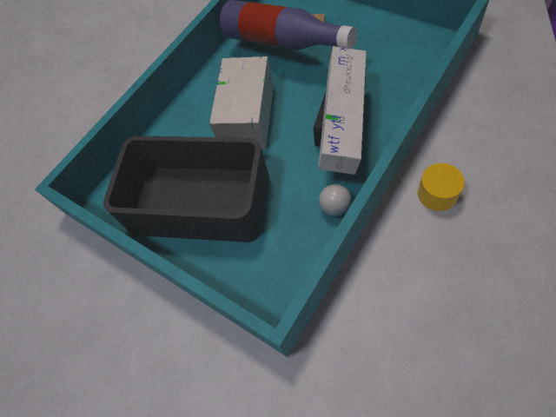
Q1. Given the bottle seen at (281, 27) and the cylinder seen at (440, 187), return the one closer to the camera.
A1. The cylinder.

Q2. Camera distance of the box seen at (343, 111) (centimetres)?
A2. 56 cm.

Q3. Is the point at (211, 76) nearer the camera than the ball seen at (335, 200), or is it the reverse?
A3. That would be the ball seen at (335, 200).

